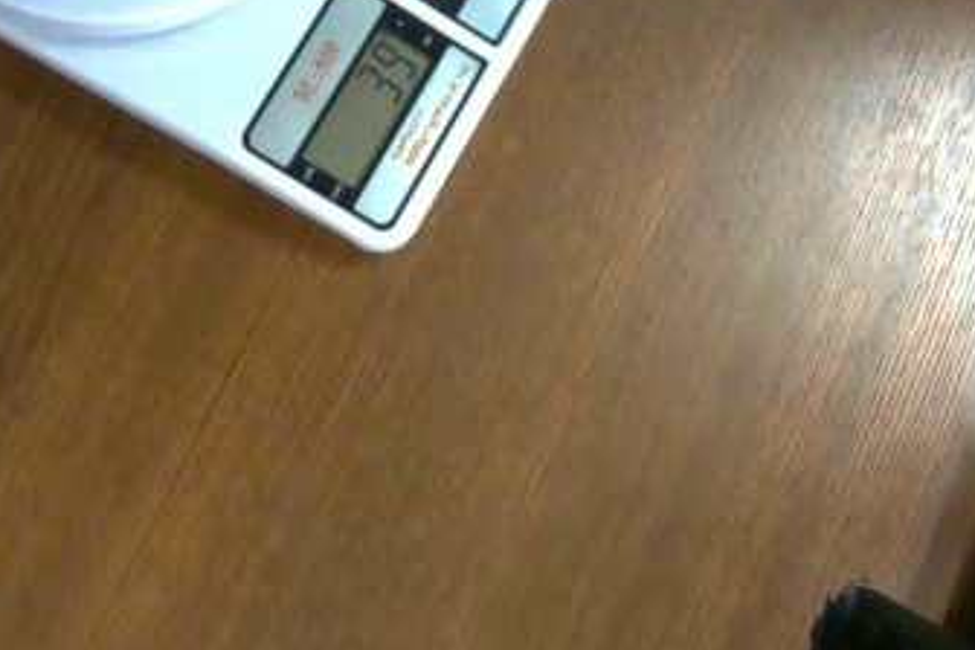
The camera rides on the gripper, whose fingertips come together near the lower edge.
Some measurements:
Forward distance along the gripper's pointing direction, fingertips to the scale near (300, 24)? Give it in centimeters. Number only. 24.1
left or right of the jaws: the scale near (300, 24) left
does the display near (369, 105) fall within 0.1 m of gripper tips no
